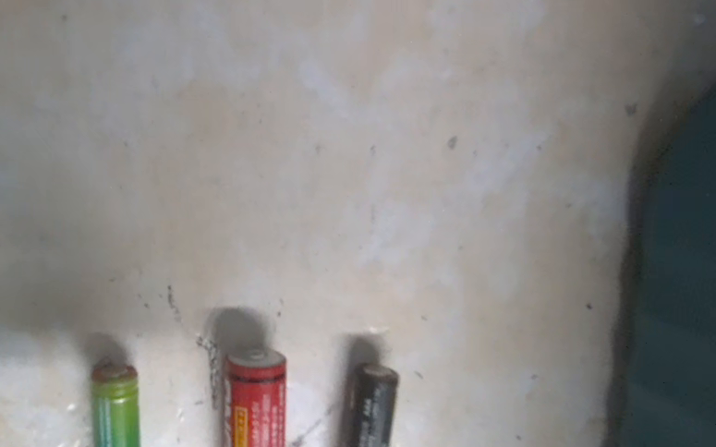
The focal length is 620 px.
Looking at this photo, what's the depth of the surface at (468,207) (mm)? A rough figure will do. 152 millimetres
What depth does the camera see the surface at (362,219) at (mm)? A rough figure will do. 143 millimetres
80 millimetres: is the surface at (314,209) farther than that from the camera? Return a boolean. true
Would you say the surface at (72,364) is behind the surface at (354,320), depth-wise, from the camera's view? Return a boolean. false
What's the camera depth reading for the surface at (231,44) (mm)? A rough figure will do. 127 millimetres
what is distance of the surface at (206,40) to the camera
I need it in mm. A rough figure will do. 125 millimetres
